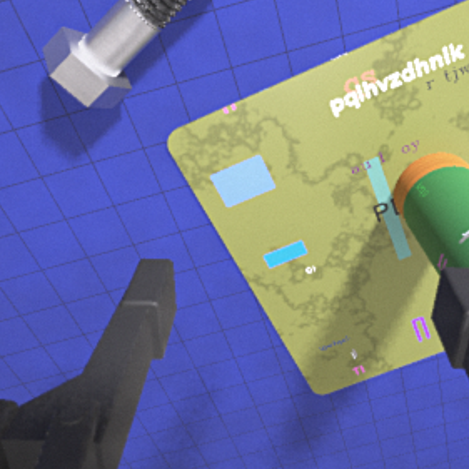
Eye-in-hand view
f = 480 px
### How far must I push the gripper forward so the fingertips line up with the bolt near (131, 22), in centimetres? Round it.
9 centimetres.

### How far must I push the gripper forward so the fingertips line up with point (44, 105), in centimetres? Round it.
11 centimetres.

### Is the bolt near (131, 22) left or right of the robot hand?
Left.

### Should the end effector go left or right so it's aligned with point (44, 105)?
Left.

